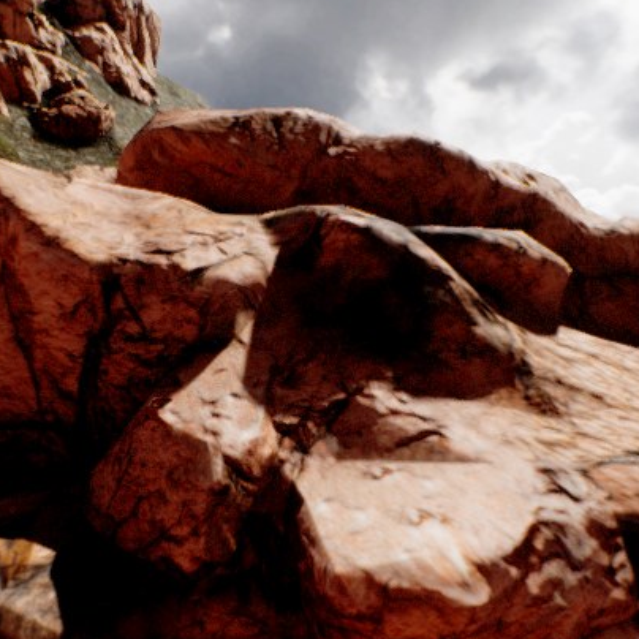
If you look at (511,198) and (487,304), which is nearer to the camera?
(487,304)

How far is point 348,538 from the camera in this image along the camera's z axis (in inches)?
439

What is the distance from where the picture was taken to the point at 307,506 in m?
12.5

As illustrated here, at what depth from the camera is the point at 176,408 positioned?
532 inches

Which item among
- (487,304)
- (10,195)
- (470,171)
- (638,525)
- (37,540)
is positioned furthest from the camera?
(470,171)

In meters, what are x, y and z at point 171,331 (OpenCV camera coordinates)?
(-4.80, 0.40, 15.76)

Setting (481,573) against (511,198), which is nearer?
(481,573)

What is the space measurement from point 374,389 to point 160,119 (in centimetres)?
2079

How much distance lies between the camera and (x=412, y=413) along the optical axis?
15167 mm

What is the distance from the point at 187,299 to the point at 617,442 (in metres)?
13.1

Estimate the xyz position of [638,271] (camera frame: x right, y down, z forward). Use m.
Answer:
(14.45, -2.09, 25.94)

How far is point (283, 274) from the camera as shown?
62.9ft

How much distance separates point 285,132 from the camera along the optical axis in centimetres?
2535

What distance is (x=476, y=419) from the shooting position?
50.6 feet

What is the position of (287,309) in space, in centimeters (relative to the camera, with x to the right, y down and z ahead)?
(-125, -32, 1807)

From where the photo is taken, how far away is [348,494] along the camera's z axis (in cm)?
1282

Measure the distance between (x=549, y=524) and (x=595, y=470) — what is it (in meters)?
2.91

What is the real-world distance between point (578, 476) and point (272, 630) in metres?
8.61

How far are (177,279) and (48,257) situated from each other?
13.6 feet

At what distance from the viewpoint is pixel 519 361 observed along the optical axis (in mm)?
17520

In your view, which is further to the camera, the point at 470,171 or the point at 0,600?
the point at 470,171

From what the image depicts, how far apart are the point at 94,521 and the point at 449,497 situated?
945 centimetres

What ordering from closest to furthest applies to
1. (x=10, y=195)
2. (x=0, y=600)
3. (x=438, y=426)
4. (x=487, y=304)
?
(x=0, y=600) → (x=438, y=426) → (x=10, y=195) → (x=487, y=304)
